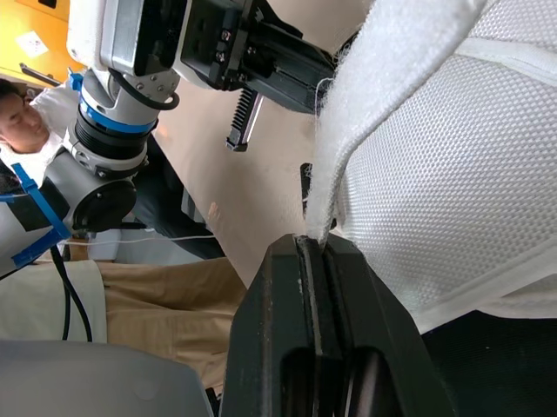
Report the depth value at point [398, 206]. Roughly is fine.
5 inches
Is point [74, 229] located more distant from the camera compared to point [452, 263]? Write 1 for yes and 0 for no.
1
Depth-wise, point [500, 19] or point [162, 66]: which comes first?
Point [500, 19]
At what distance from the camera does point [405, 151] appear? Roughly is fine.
5 inches
